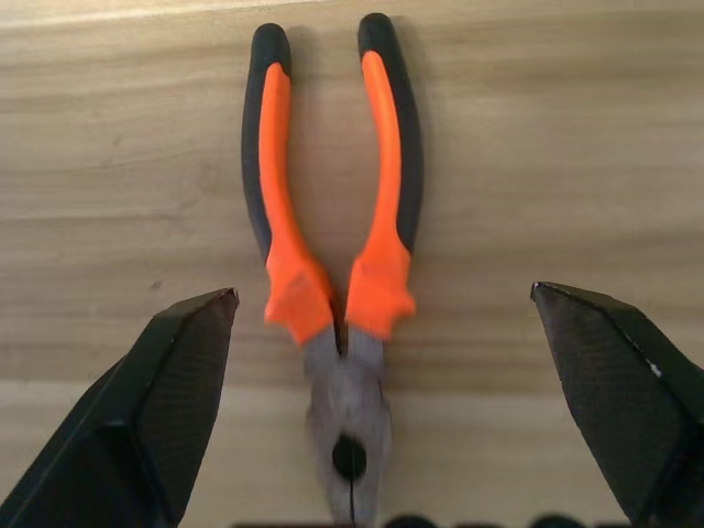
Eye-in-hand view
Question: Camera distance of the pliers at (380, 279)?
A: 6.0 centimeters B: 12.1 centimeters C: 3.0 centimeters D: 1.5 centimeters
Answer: B: 12.1 centimeters

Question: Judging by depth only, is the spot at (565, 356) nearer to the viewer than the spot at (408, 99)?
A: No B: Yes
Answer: B: Yes

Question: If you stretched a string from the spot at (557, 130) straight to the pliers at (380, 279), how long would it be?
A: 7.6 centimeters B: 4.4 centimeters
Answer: A: 7.6 centimeters

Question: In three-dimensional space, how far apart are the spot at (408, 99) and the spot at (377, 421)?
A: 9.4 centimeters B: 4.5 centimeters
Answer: A: 9.4 centimeters

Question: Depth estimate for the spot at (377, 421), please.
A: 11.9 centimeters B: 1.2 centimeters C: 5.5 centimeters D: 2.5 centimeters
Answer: A: 11.9 centimeters

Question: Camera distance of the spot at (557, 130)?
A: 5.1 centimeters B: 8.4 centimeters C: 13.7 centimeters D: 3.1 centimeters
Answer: C: 13.7 centimeters

